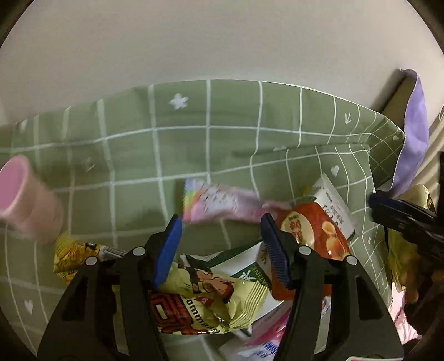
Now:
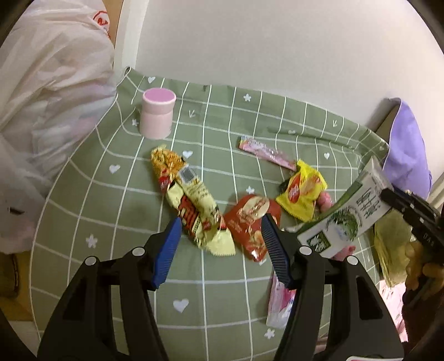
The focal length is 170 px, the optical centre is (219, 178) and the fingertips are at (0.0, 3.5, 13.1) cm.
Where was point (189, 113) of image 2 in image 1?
[85, 166]
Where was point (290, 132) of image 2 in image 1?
[276, 149]
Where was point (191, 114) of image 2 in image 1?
[88, 166]
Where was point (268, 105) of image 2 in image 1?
[226, 106]
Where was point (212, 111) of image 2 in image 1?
[121, 147]
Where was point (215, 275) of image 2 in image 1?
out of view
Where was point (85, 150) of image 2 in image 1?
out of view
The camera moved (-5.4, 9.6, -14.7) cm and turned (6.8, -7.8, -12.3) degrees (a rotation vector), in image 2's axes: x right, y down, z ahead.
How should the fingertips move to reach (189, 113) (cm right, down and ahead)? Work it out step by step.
Match in image 1: (85, 166)
Lens distortion: too large to triangulate
Depth ≈ 29.3 cm
Right of the camera ≈ -5.5 cm
Down from the camera ≈ -11.8 cm
Offset = (right, down, depth) - fingertips = (-5.5, -11.8, 29.3) - (0.0, 3.5, 13.1) = (-5.5, -15.3, 16.2) cm
Is that point where the fingertips would close? no
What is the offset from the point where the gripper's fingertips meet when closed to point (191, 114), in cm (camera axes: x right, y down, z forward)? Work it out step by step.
Match in image 1: (88, 166)
Lens distortion: too large to triangulate
Depth ≈ 29.4 cm
Right of the camera ≈ -5.1 cm
Down from the camera ≈ -11.6 cm
Offset = (right, down, depth) - fingertips = (-5.1, -11.6, 29.4) - (0.0, 3.5, 13.1) = (-5.1, -15.1, 16.3) cm
Is that point where the fingertips would close? no
